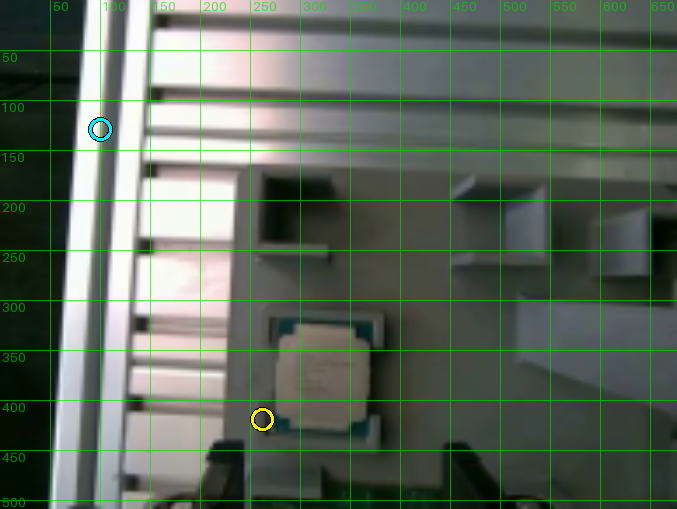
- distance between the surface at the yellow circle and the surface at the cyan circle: 16.9 cm
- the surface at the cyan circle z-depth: 26.5 cm
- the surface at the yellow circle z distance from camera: 24.0 cm
